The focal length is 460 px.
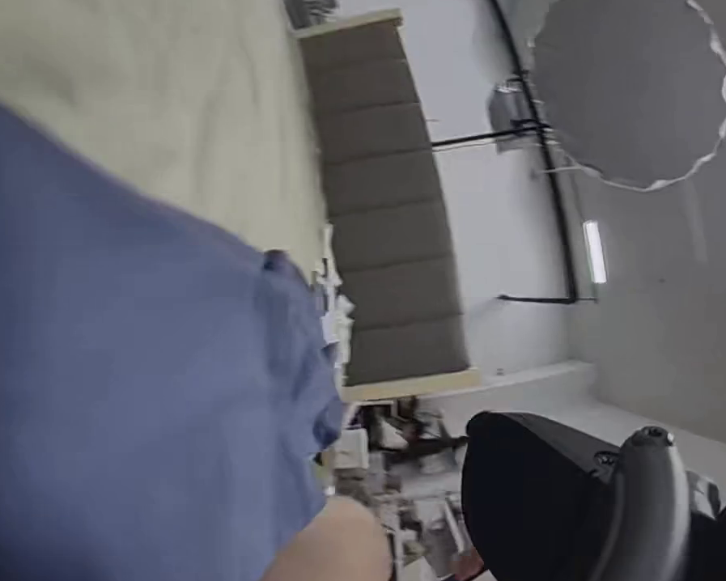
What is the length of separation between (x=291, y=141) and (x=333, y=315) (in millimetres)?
444

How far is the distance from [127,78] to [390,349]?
1167 mm

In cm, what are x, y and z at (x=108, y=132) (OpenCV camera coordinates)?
(-9.3, -5.8, 14.4)

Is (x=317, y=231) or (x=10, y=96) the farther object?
(x=317, y=231)

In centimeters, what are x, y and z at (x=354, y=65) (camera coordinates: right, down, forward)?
(0.1, -71.2, 136.5)

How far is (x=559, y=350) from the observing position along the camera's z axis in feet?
23.741

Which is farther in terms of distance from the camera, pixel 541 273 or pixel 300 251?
pixel 541 273

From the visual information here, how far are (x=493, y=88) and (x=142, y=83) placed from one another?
26.282ft

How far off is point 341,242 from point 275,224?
2.655ft

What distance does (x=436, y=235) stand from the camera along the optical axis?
4.289 ft

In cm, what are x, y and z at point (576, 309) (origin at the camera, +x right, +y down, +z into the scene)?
(347.0, 42.7, 714.1)

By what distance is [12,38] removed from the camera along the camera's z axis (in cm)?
8.6

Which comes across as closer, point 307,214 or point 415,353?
point 307,214

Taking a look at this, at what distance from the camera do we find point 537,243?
7164mm

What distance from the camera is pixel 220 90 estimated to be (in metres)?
0.321

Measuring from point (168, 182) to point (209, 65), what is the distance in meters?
0.147

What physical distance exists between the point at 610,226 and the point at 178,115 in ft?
24.419

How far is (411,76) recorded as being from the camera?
53.75 inches

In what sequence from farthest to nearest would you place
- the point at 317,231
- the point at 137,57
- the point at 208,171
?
the point at 317,231 > the point at 208,171 > the point at 137,57

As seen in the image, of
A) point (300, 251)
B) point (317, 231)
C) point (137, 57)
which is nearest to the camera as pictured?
point (137, 57)

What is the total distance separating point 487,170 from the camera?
718.2 cm

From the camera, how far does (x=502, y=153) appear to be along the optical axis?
23.594 ft

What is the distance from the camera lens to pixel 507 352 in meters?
7.241
